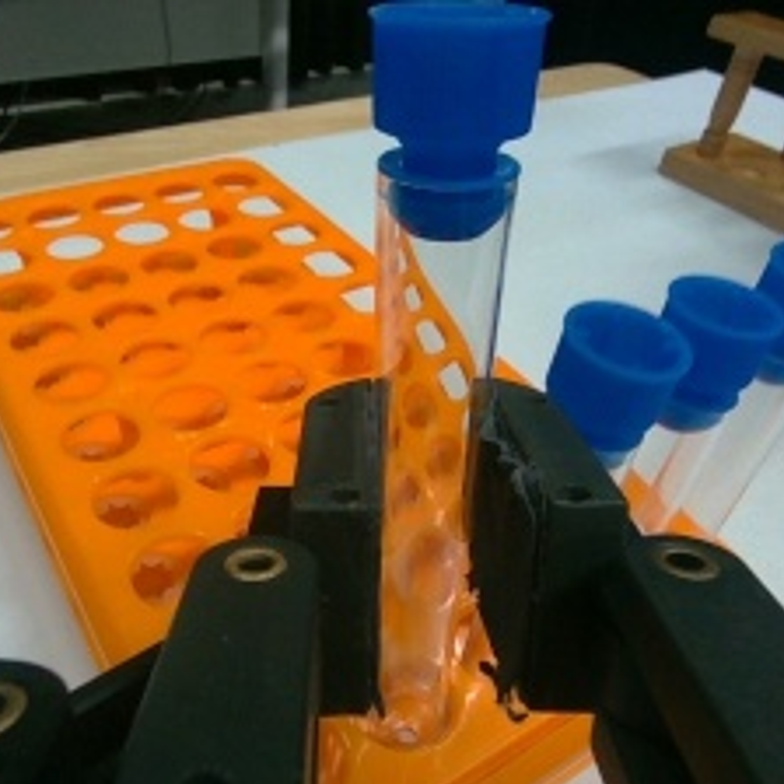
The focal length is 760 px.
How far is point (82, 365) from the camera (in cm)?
19.8
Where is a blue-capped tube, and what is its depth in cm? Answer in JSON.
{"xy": [722, 313], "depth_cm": 11.0}
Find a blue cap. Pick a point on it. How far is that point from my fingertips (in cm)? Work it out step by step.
Where the fingertips would meet: pixel (418, 472), depth ≈ 11.4 cm
Blue cap: pixel (624, 358), depth ≈ 9.8 cm
Forward = object depth − fingertip depth = 9.8 − 11.4 = -1.6 cm
Right of the fingertips ≈ 2.6 cm
Down from the fingertips ≈ -1.6 cm
Straight-line distance = √(forward² + right² + down²) = √((-1.6)² + 2.6² + (-1.6)²) = 3.4 cm
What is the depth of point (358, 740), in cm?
12.7
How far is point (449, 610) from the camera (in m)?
0.094
